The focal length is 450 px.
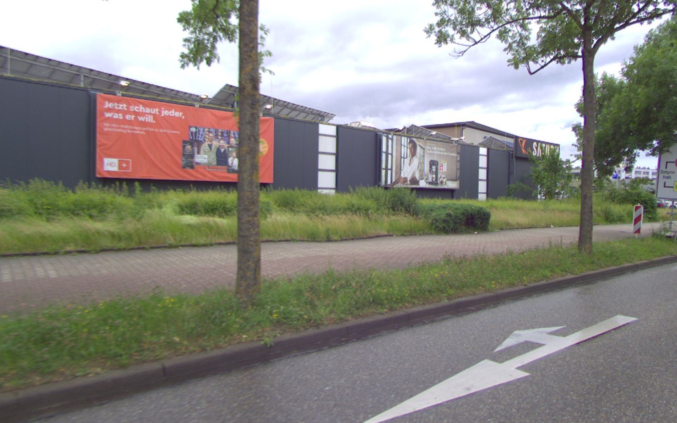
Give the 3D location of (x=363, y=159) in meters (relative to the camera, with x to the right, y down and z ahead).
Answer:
(1.58, -3.11, 27.79)

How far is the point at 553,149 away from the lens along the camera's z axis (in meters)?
34.0

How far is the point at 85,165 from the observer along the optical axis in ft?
61.3

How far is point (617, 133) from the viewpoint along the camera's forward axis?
56.1ft

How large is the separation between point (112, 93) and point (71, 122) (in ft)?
6.36

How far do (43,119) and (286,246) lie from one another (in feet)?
41.5

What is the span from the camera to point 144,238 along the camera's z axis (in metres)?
10.5

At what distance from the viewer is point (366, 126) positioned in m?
28.0

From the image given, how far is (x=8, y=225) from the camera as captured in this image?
9573 millimetres

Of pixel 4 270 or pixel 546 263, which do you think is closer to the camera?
pixel 4 270

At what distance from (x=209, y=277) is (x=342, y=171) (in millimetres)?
19683

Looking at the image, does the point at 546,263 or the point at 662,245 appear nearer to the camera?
the point at 546,263

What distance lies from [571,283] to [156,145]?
17.2m

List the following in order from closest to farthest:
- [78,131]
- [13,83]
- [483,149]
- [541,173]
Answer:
[13,83] → [78,131] → [483,149] → [541,173]

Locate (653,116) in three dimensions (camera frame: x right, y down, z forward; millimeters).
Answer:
(11909, -3465, 16514)

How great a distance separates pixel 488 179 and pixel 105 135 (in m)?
28.1

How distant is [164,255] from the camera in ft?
31.1

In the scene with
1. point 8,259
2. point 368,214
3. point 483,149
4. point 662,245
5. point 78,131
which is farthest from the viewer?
point 483,149

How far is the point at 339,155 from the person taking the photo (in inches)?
1050

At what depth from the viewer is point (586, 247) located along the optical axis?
1059 cm

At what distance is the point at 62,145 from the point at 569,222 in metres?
22.9

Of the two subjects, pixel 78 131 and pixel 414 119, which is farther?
pixel 414 119

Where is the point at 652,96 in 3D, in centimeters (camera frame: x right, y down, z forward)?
(1097, -386, 1527)
